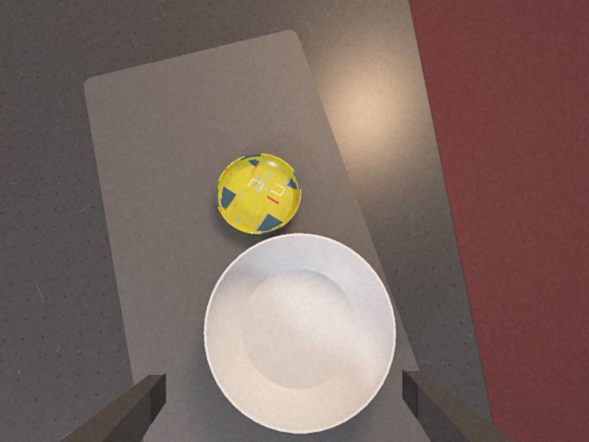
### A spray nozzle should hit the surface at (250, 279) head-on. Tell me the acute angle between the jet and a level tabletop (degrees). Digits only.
50

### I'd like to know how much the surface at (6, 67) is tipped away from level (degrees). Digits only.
0

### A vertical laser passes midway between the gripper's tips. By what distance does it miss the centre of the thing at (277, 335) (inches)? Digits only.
1.1

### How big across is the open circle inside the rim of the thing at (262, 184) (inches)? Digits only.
3.4

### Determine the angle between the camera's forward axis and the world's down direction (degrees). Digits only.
16

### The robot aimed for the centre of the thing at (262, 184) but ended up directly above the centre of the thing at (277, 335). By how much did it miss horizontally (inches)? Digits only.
5.5

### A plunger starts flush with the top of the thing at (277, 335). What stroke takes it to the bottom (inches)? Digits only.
1.5

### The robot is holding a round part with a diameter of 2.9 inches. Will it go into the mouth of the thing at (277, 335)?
Yes

